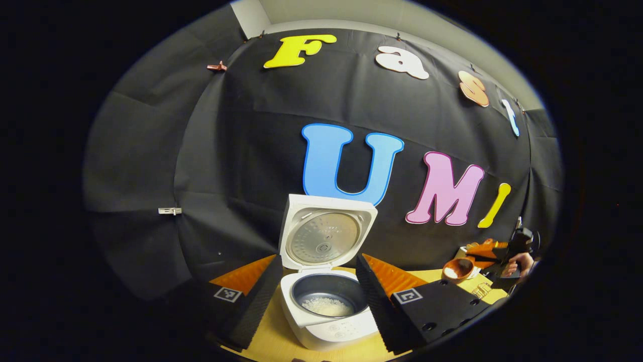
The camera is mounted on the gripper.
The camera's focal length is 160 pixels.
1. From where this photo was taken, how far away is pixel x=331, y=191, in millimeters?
Somewhere near 537 mm.
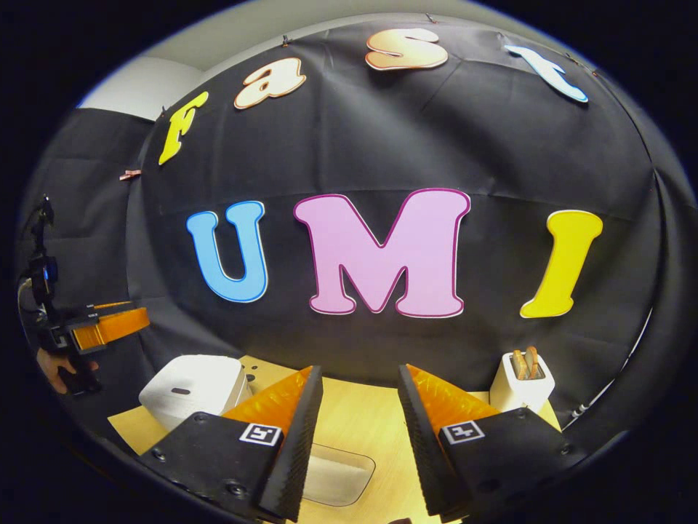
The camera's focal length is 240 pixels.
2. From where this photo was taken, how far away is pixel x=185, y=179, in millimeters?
Somewhere near 575 mm.
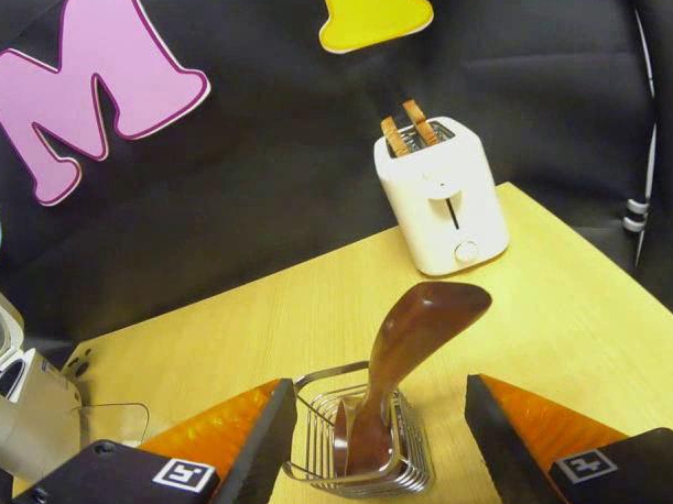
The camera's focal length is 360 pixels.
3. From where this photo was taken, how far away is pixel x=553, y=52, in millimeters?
Somewhere near 344 mm.
